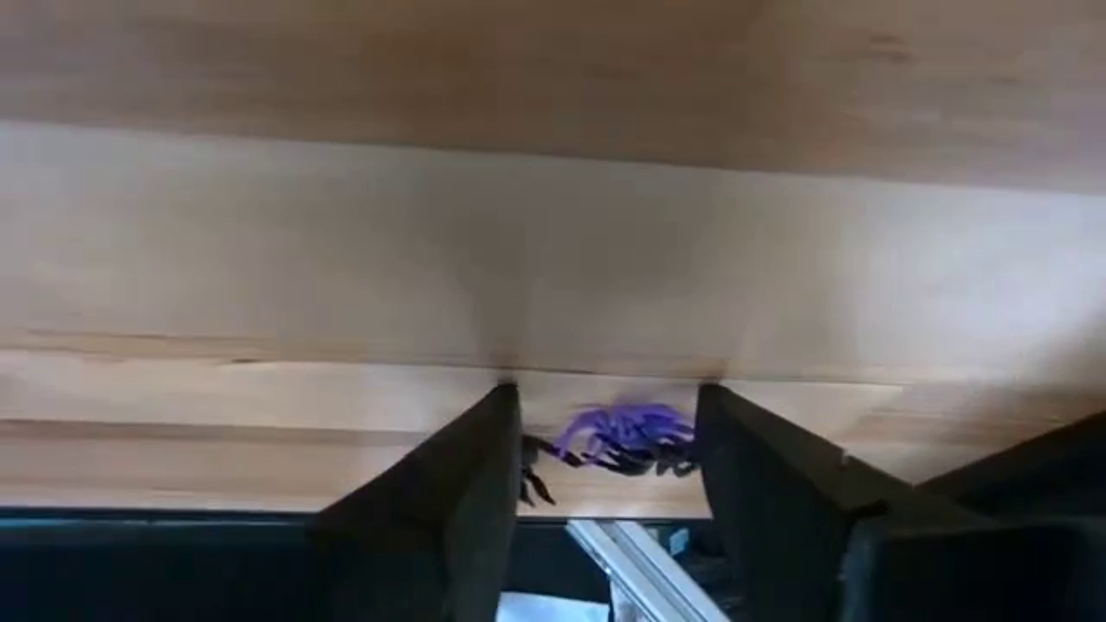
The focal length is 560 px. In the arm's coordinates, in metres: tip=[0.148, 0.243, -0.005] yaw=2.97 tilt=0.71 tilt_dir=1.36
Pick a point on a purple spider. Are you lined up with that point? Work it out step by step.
Purple spider: pixel (626, 437)
Spot straight below the gripper: (618, 399)
Offset right in the image ≈ 0.004 m
Offset up in the image ≈ -0.016 m
Image right, in the arm's axes = (cos(yaw), sin(yaw)) = (cos(2.97), sin(2.97)) = (-0.985, 0.171)
Image up, in the arm's axes = (-sin(yaw), cos(yaw)) = (-0.171, -0.985)
Move = offset right × image right + offset up × image up = 0.004 × (-0.985, 0.171) + (-0.016) × (-0.171, -0.985) = (-0.001, 0.016) m
Goal = tip + move = (0.148, 0.243) + (-0.001, 0.016) = (0.147, 0.259) m
Distance to move = √((-0.001)² + 0.016²) = 0.016 m
Lined up (within 0.02 m)? 0.016 < 0.02, so yes
